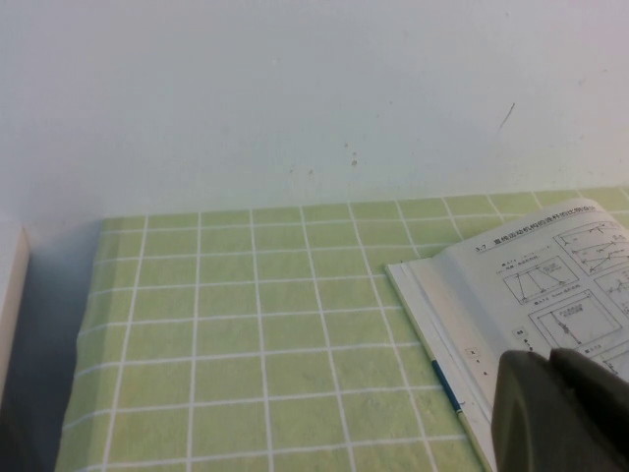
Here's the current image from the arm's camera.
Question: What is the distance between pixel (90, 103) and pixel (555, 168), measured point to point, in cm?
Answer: 45.1 cm.

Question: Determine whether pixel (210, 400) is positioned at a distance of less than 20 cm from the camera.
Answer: No.

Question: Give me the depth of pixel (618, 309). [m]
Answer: 0.456 m.

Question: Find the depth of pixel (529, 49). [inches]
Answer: 20.8 in.

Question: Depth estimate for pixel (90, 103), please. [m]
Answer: 0.503 m.

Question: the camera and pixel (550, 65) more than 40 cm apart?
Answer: Yes.

